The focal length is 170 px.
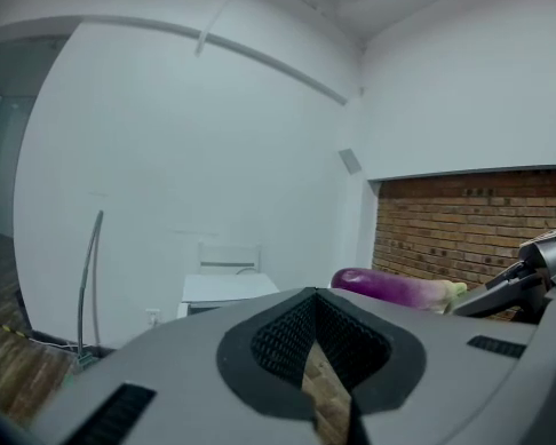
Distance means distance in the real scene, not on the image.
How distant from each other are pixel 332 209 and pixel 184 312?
1.130m

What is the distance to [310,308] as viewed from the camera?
0.101 metres

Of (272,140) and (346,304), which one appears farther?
(272,140)

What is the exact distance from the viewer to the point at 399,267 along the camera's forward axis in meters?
1.092

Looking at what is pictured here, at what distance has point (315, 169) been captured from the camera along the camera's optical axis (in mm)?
1193

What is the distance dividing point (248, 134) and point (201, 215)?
0.545 m

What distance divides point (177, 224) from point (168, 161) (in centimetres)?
33.0

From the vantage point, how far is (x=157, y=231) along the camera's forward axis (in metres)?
0.854

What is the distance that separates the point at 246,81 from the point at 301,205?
0.907 metres

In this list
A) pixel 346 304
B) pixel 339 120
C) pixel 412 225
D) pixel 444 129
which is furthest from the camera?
pixel 339 120

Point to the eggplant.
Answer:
(386, 285)

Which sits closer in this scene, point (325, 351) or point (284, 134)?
point (325, 351)

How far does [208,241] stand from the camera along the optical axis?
962 millimetres

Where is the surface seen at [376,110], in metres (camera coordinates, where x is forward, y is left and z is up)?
(1.107, -0.799, 0.943)

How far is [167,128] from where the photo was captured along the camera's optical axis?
80.0 centimetres

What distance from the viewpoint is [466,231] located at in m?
0.669

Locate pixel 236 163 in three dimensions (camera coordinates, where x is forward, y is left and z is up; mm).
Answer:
(974, 250, 340)

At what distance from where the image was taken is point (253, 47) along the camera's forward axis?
2.719ft
